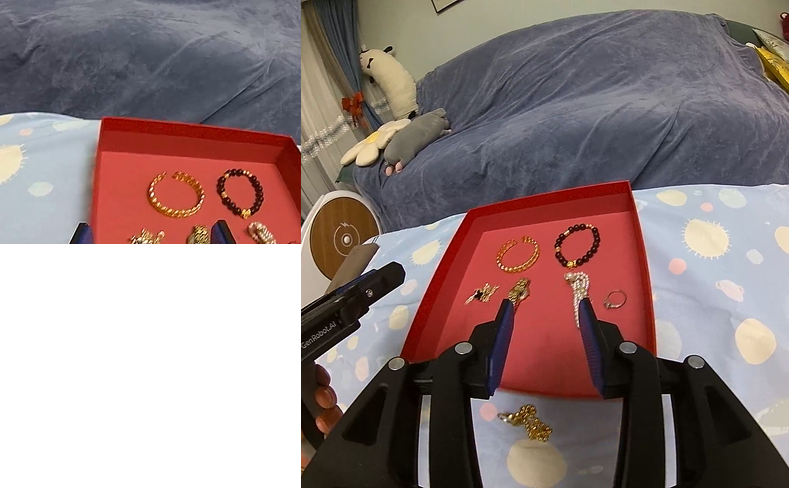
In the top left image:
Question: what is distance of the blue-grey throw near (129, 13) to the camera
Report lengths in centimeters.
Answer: 81.3

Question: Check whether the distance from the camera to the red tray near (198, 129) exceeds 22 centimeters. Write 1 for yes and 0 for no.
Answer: 1

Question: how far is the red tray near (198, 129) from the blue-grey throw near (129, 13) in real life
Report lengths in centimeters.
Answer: 61.1

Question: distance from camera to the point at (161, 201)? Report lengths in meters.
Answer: 0.280

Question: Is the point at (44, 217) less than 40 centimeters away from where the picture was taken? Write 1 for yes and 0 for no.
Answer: 1

